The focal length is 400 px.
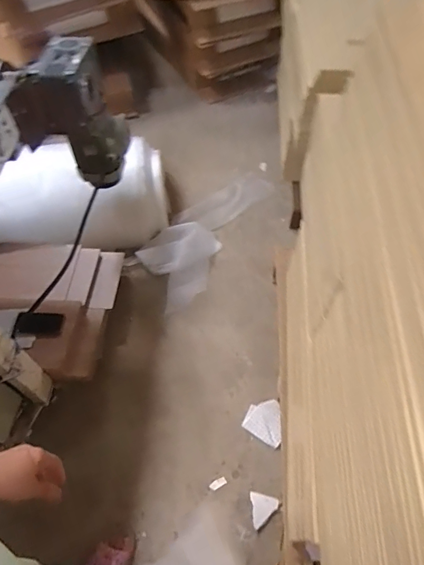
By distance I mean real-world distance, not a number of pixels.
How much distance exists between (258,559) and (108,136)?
1.311m

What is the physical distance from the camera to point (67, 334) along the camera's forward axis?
1320mm

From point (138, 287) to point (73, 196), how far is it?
46.4 cm

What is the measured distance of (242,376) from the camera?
1.398m

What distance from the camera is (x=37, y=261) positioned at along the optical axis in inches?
59.74

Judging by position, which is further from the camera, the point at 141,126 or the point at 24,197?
the point at 141,126

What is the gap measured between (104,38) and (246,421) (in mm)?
1924

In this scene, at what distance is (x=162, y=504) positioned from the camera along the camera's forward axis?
118.1 centimetres

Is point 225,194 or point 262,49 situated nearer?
point 225,194

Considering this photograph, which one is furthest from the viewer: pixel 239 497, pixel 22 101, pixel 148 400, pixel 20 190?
pixel 20 190

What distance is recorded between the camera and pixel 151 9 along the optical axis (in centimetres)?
195.9

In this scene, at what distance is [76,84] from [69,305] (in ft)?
2.264

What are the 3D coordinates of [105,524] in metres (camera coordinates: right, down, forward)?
(-0.307, 0.697, 1.158)

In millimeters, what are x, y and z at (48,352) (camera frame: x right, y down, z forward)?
(-522, 225, 1289)

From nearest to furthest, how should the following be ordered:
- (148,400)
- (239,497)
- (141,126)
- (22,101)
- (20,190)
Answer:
(22,101) → (239,497) → (148,400) → (20,190) → (141,126)

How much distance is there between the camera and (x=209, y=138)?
2.045m

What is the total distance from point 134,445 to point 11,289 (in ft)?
2.261

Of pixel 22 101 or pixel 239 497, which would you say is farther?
pixel 239 497

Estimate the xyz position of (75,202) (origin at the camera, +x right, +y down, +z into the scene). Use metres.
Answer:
(-0.557, -0.327, 1.640)

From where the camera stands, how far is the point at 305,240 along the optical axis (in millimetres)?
1123

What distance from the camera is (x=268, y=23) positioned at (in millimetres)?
2074

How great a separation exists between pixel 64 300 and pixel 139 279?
324 millimetres

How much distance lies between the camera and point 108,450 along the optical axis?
1.301 m
